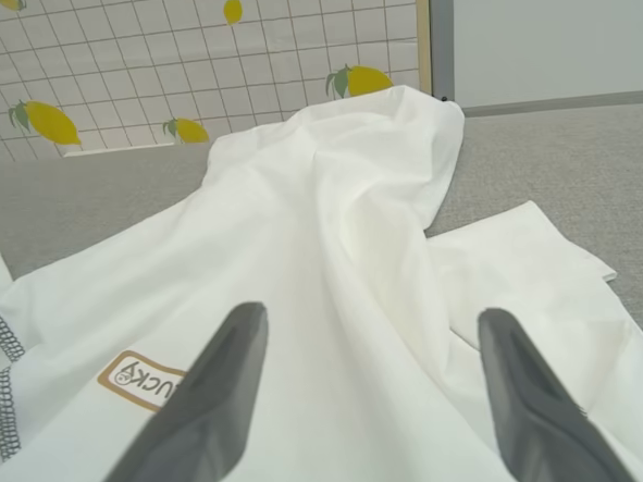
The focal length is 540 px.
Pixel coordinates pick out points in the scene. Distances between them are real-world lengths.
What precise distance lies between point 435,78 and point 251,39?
1.174 ft

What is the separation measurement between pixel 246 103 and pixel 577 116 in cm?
65.8

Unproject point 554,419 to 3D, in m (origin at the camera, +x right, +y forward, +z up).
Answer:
(0.035, 0.077, -0.027)

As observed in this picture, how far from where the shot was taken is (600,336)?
218mm

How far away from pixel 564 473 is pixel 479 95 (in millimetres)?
1092

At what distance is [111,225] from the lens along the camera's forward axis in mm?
364

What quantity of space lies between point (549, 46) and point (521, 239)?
879 mm

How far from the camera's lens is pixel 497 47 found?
1.017m

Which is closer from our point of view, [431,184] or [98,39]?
[431,184]

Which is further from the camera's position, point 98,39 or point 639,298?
point 98,39

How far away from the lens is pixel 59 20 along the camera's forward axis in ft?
2.989

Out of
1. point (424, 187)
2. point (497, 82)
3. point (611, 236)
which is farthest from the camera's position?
point (497, 82)

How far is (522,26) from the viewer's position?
991 millimetres

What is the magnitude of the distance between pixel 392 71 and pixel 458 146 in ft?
1.893

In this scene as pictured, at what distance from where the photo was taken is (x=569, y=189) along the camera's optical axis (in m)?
0.322

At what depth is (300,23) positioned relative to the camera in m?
0.873

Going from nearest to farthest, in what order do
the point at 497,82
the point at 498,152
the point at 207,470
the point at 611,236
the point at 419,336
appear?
the point at 207,470
the point at 419,336
the point at 611,236
the point at 498,152
the point at 497,82

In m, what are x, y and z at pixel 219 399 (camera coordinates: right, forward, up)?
(-0.016, 0.084, -0.025)

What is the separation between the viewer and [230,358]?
93mm

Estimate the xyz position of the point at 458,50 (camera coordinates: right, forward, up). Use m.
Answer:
(0.263, 1.027, 0.361)

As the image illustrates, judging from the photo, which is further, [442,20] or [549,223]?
[442,20]

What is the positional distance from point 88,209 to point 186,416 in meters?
0.345

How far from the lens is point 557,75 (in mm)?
1035
